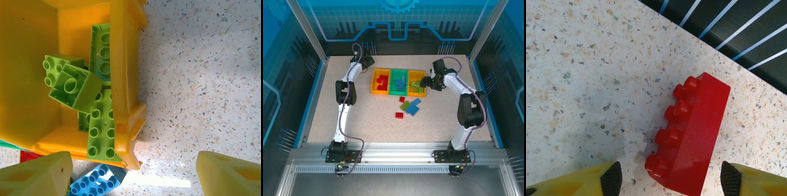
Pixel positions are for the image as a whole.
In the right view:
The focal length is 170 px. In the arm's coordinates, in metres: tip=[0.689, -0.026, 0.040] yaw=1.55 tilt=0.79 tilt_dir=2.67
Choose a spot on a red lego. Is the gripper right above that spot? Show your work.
Red lego: pixel (691, 135)
Where the gripper would land: (671, 171)
Error right in the image ≈ 0.010 m
Error up in the image ≈ 0.019 m
Image right, in the arm's axes = (cos(yaw), sin(yaw)) = (cos(1.55), sin(1.55)) = (0.021, 1.000)
Image up, in the arm's axes = (-sin(yaw), cos(yaw)) = (-1.000, 0.021)
Move = error right × image right + error up × image up = 0.010 × (0.021, 1.000) + 0.019 × (-1.000, 0.021) = (-0.019, 0.010) m
New position = tip + move = (0.689, -0.026) + (-0.019, 0.010) = (0.670, -0.016) m
Distance to move = √((-0.019)² + 0.010²) = 0.021 m
Lined up (within 0.02 m)? 0.021 ≥ 0.02, so no
